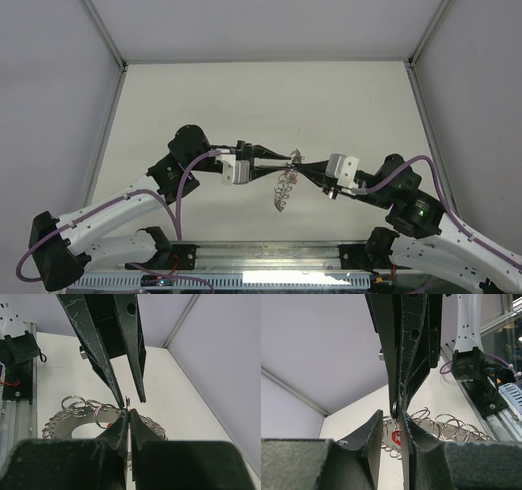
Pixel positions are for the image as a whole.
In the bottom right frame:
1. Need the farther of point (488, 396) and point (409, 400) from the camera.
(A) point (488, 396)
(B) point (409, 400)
A
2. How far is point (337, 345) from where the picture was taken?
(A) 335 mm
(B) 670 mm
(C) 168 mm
B
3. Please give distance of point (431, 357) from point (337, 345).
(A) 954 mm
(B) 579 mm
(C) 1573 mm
B
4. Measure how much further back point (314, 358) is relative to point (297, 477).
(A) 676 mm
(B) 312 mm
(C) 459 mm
A
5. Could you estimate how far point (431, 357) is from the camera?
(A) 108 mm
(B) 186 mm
B
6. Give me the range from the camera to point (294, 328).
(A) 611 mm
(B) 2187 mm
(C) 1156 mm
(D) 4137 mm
A
